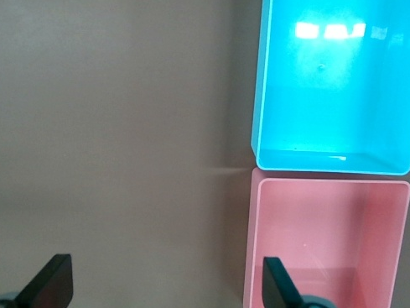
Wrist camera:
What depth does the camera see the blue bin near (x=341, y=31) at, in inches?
22 in.
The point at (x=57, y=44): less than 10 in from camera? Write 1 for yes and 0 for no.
0
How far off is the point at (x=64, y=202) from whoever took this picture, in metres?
That's 0.60 m.
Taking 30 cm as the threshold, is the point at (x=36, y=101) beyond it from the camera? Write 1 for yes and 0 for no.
1
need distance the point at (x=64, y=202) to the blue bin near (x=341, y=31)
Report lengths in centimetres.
roughly 59 cm
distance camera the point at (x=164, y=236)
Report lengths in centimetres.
63 cm, roughly.
